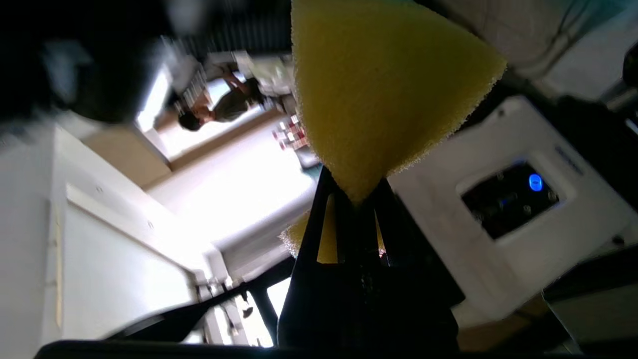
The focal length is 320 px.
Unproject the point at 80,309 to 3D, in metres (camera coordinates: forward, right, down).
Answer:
(2.191, -1.635, 0.891)

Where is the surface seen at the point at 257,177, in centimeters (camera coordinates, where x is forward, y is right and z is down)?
(372.6, -71.9, -2.5)

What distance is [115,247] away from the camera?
275.6 centimetres

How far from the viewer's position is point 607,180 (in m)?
0.332

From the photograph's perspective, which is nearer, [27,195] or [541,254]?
[541,254]

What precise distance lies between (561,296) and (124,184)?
137.43 inches

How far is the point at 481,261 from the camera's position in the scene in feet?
0.773

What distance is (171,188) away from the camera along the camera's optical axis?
11.171ft

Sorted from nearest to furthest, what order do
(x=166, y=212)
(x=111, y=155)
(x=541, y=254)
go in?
(x=541, y=254)
(x=111, y=155)
(x=166, y=212)

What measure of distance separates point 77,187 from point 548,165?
3.096 meters

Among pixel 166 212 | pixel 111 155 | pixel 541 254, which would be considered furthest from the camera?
pixel 166 212

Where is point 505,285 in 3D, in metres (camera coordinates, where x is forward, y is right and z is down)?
(0.231, 0.134, 0.076)

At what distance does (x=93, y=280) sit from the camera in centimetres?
238.5

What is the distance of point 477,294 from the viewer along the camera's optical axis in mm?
222

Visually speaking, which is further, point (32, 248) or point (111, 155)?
point (111, 155)

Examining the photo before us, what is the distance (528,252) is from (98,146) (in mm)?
3376

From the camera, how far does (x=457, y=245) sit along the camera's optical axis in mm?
237

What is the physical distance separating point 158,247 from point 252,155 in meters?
1.376

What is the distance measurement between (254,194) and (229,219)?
48.4 centimetres

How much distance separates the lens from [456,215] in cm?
25.1

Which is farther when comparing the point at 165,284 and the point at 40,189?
the point at 165,284

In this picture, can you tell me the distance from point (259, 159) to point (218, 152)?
17.93 inches

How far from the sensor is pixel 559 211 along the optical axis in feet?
0.951
